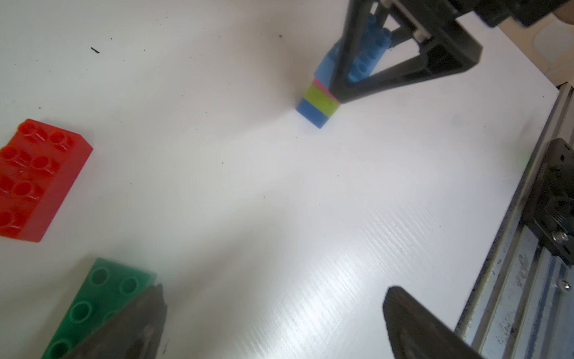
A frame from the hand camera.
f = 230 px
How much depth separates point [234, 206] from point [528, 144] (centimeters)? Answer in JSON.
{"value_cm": 17.6}
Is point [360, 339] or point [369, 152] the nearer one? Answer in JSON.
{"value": "point [360, 339]"}
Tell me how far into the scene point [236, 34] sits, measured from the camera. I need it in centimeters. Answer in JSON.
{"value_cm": 22.8}
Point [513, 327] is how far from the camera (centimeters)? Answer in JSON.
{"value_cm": 23.5}
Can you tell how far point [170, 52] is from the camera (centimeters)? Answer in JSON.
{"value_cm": 19.6}
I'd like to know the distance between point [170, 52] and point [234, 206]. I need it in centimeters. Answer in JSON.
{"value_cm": 14.5}
